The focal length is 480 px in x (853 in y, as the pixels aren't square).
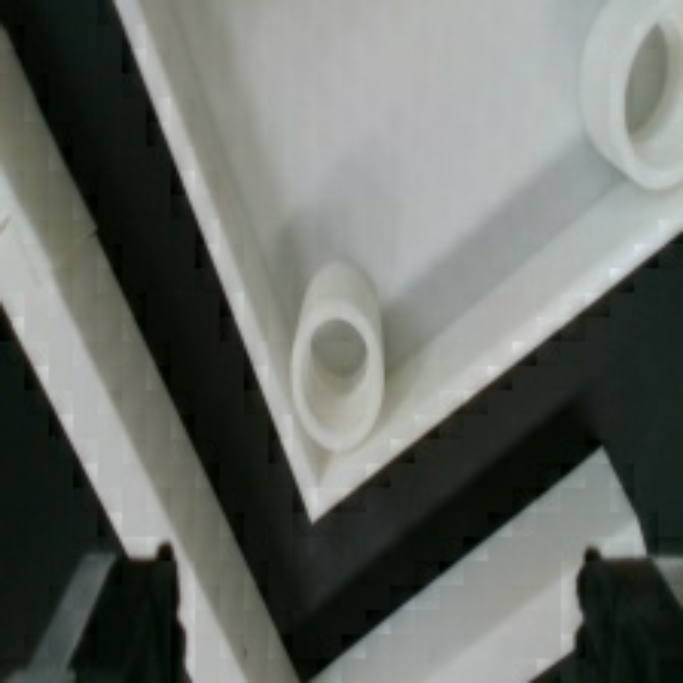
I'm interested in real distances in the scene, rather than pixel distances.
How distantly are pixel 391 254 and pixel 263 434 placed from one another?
0.229 ft

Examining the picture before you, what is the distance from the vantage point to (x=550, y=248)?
180 mm

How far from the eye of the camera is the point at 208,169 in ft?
0.539

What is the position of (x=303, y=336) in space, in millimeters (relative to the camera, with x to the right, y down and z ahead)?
(-15, 0, 169)

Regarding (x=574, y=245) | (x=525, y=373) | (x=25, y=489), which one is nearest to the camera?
(x=574, y=245)

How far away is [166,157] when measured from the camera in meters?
0.182

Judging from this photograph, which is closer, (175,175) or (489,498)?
(175,175)

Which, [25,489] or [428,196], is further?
[25,489]

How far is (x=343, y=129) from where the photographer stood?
0.178 m

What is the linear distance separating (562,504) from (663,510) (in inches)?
1.85

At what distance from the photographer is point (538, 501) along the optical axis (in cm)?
20.5

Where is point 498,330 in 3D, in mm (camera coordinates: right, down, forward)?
(54, -1, 172)

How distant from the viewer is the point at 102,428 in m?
0.180

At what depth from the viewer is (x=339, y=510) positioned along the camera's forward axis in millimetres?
212

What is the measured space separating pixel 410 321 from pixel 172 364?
9.8 cm

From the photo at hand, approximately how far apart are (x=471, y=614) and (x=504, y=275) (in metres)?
0.077

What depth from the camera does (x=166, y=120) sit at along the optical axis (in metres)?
0.153

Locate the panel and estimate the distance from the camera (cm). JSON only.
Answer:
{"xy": [458, 169], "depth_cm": 17.9}
